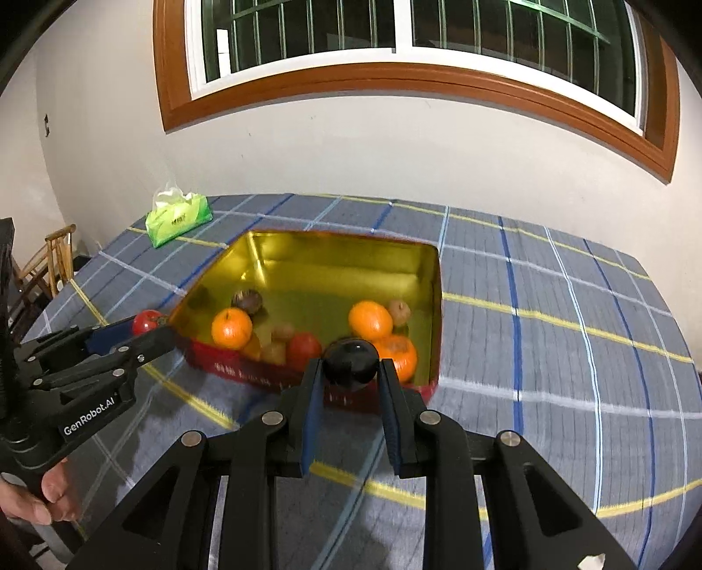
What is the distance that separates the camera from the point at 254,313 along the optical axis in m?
0.28

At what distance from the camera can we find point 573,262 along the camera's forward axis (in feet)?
1.10

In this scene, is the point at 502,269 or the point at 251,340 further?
the point at 502,269

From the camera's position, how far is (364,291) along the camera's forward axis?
301mm

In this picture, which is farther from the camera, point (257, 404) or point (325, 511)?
point (257, 404)

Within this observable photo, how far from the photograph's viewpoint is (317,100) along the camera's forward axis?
19.71 inches

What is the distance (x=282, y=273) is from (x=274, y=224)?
149 mm

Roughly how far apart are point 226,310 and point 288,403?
0.590ft

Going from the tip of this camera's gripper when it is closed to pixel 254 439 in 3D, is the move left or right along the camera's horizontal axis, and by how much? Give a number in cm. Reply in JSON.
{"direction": "left", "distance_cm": 2.8}

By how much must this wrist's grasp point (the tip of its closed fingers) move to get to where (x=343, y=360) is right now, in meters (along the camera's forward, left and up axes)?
(-0.020, 0.003, 0.011)

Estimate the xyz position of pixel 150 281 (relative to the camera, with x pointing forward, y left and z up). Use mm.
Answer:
(340, 313, 25)

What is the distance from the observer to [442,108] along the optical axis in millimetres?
439

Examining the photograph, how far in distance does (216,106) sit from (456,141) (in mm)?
631

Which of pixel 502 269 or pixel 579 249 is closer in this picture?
pixel 502 269

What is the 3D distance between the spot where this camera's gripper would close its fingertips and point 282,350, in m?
0.11

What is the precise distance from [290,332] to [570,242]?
1.694ft

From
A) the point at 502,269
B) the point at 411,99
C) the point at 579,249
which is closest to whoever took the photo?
the point at 502,269

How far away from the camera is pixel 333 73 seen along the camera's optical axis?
1.427 feet

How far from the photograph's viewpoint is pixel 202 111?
55.6 cm

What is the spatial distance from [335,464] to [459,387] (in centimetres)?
11.8

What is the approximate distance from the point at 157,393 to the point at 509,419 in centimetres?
32.0

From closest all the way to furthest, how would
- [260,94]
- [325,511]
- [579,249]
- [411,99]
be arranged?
[325,511], [579,249], [411,99], [260,94]

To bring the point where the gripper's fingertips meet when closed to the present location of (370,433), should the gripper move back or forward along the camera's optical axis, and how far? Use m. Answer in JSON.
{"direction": "forward", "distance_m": 0.052}

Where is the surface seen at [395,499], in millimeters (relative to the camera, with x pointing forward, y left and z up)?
(143, -31, -137)

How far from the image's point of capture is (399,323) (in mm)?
246

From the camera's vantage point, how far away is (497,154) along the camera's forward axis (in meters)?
0.46

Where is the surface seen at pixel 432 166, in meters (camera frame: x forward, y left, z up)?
(0.532, -0.186, 0.293)
